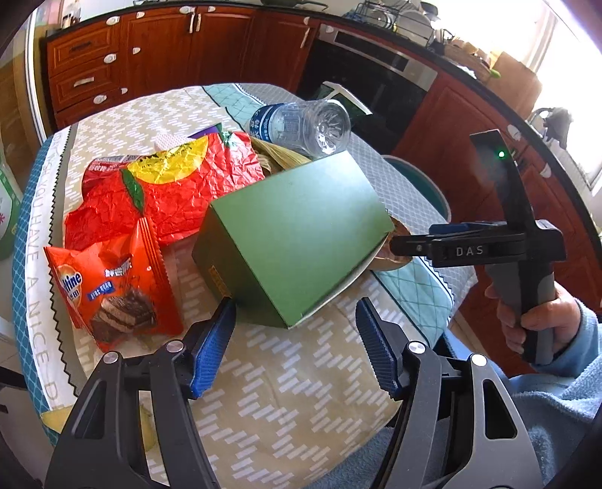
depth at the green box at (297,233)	9.3 cm.
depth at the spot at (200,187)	14.2 cm.
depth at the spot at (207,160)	14.7 cm.
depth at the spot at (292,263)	8.8 cm.
